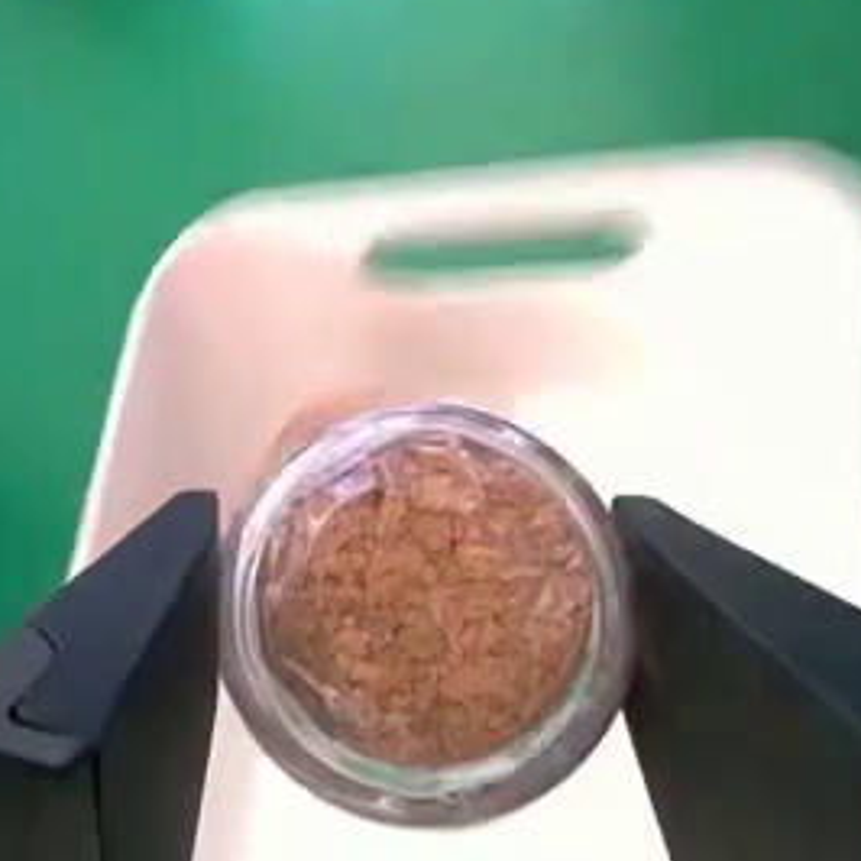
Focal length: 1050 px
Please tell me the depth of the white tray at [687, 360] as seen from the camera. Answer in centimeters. About 23.7 centimeters.
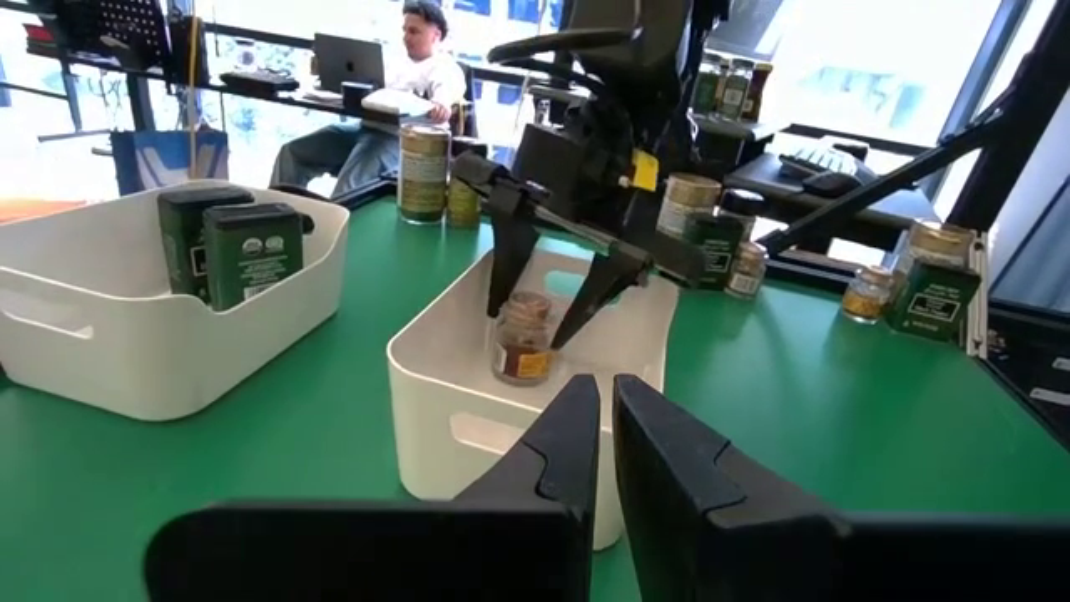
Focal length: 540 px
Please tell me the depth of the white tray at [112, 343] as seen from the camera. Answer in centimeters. About 27.5 centimeters.
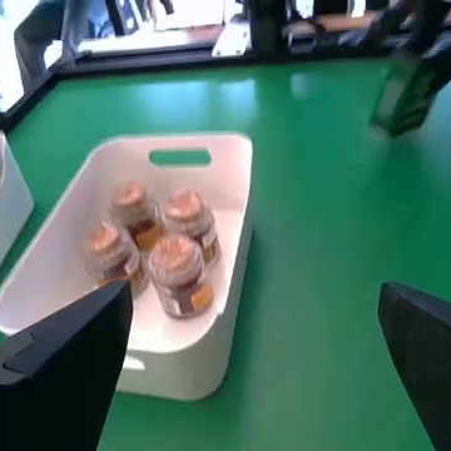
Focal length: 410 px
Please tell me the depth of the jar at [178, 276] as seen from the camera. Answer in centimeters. About 27.5 centimeters.
